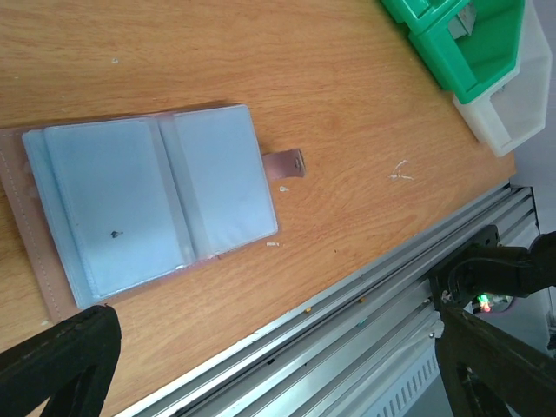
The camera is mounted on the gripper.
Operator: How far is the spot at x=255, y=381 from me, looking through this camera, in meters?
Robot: 0.256 meters
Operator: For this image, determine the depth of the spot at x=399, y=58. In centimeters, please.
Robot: 39.4 centimeters
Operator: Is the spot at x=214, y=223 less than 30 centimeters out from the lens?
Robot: yes
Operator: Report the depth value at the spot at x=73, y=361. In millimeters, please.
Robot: 75 millimeters
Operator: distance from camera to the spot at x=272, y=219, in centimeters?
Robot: 24.6 centimeters
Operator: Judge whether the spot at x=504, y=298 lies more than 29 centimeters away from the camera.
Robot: yes
